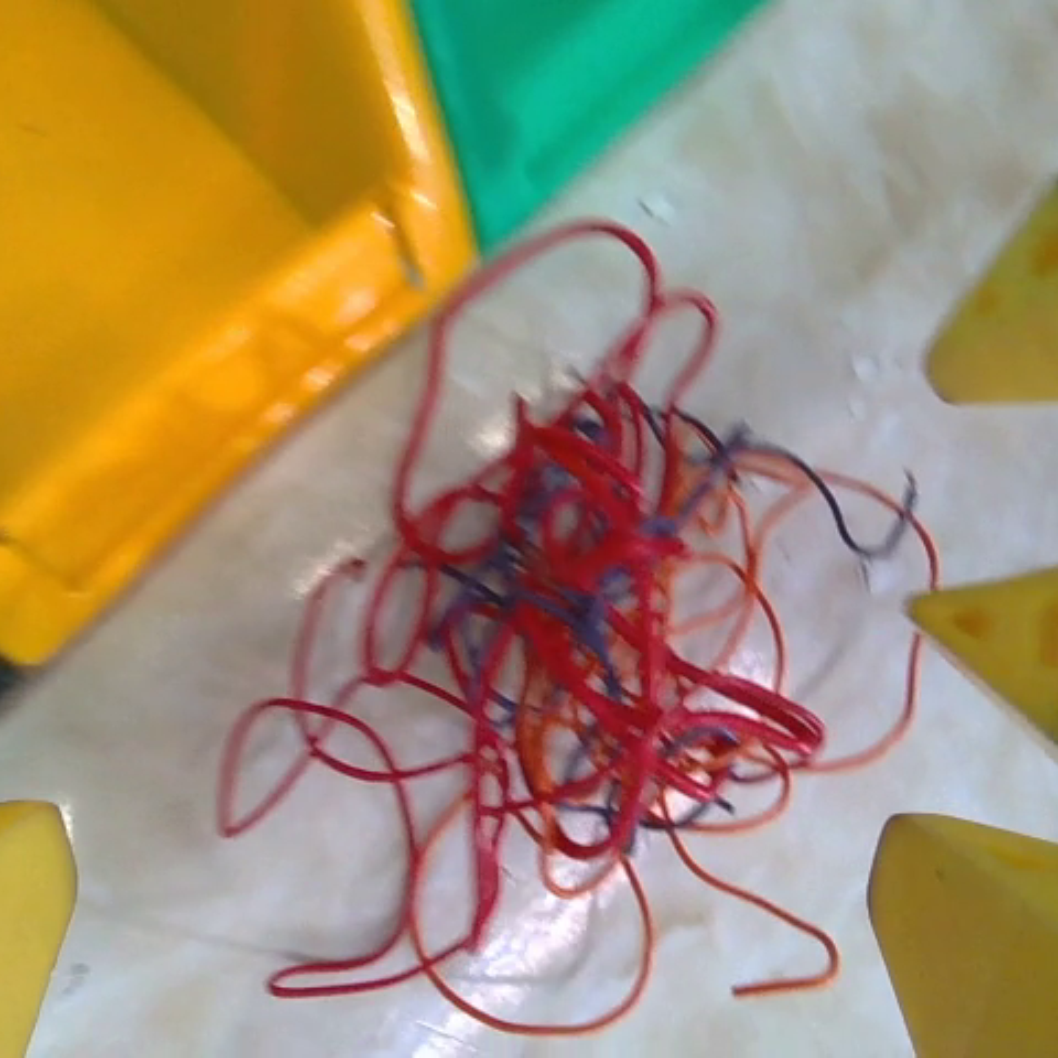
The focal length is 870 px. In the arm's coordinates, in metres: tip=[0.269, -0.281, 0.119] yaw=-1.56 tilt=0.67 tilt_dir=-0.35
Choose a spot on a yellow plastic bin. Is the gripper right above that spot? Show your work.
Yellow plastic bin: pixel (91, 241)
Where the gripper would land: (344, 764)
Error right in the picture ≈ -0.060 m
Error up in the picture ≈ 0.114 m
Picture right, in the arm's axes = (cos(yaw), sin(yaw)) = (cos(-1.56), sin(-1.56)) = (0.011, -1.000)
Picture up, in the arm's axes = (-sin(yaw), cos(yaw)) = (1.000, 0.011)
Move = error right * picture right + error up * picture up = -0.060 * (0.011, -1.000) + 0.114 * (1.000, 0.011) = (0.113, 0.061) m
Goal = tip + move = (0.269, -0.281) + (0.113, 0.061) = (0.382, -0.220) m
Distance to move = sqrt(0.113^2 + 0.061^2) = 0.128 m
Lined up (within 0.02 m)? 0.128 >= 0.02, so no
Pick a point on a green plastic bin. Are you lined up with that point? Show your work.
Green plastic bin: pixel (541, 78)
Where the gripper would land: (344, 764)
Error right in the picture ≈ 0.031 m
Error up in the picture ≈ 0.142 m
Picture right, in the arm's axes = (cos(yaw), sin(yaw)) = (cos(-1.56), sin(-1.56)) = (0.011, -1.000)
Picture up, in the arm's axes = (-sin(yaw), cos(yaw)) = (1.000, 0.011)
Move = error right * picture right + error up * picture up = 0.031 * (0.011, -1.000) + 0.142 * (1.000, 0.011) = (0.142, -0.029) m
Goal = tip + move = (0.269, -0.281) + (0.142, -0.029) = (0.411, -0.310) m
Distance to move = sqrt(0.142^2 + (-0.029)^2) = 0.145 m
Lined up (within 0.02 m)? 0.145 >= 0.02, so no
